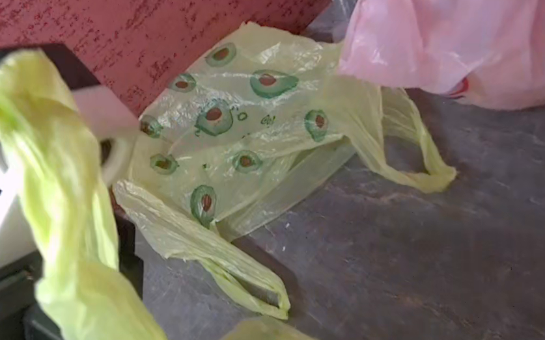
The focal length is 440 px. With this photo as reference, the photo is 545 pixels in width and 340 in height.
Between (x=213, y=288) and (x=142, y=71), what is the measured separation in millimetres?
324

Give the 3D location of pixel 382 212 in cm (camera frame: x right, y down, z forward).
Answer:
(11.3, 4.4, 51.4)

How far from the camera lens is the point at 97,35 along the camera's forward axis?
0.579 metres

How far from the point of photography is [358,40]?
0.452m

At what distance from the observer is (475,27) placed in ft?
1.424

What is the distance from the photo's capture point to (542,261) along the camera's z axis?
43.3 centimetres

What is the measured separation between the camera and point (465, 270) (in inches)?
17.72

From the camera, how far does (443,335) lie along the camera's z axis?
42.3cm

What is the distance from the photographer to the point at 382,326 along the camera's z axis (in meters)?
0.444

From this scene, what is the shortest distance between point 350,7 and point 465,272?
44.4 centimetres

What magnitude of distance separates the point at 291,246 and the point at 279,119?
167 millimetres

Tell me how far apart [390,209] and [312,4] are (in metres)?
0.436

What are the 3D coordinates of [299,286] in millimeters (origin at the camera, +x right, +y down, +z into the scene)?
(24, 120, 497)

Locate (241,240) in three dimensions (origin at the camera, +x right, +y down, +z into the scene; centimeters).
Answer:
(-4.3, 8.4, 55.8)

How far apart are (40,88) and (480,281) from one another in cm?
43.5

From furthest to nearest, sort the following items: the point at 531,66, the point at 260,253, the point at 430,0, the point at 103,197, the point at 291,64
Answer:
the point at 291,64, the point at 260,253, the point at 430,0, the point at 531,66, the point at 103,197

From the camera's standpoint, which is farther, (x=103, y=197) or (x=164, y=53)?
(x=164, y=53)

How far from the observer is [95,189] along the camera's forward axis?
91mm

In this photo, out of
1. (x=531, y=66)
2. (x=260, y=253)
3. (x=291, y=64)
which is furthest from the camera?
(x=291, y=64)

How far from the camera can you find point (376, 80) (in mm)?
454

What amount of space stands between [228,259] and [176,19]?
351mm

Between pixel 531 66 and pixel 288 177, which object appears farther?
pixel 288 177
